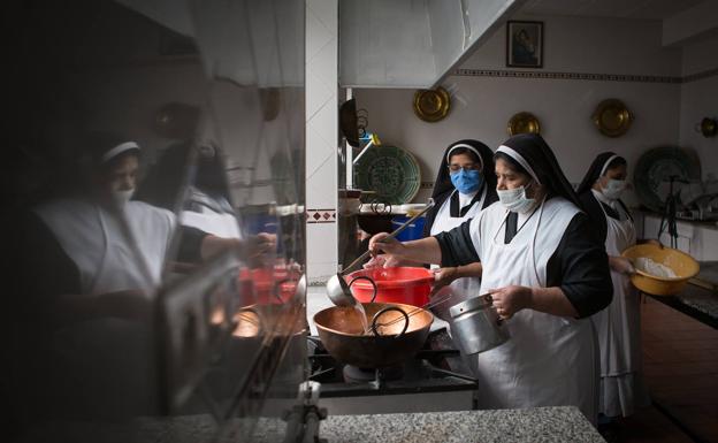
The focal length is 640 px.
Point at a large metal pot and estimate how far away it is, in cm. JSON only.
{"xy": [373, 345], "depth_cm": 214.5}
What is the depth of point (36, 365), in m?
0.888
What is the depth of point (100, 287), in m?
0.921
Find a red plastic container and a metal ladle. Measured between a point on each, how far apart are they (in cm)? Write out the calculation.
Red plastic container: at (394, 284), depth ≈ 271.8 cm
Metal ladle: at (341, 284), depth ≈ 240.9 cm
Gap across the image ≈ 21.9 cm
Depth gap = 271.8 - 240.9 = 30.9 cm
Straight-line distance = √(gap across the image² + depth gap²) = √(21.9² + 30.9²) = 37.9 cm
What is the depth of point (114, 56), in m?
0.937
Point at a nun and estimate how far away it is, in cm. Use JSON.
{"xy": [531, 281], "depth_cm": 279.0}
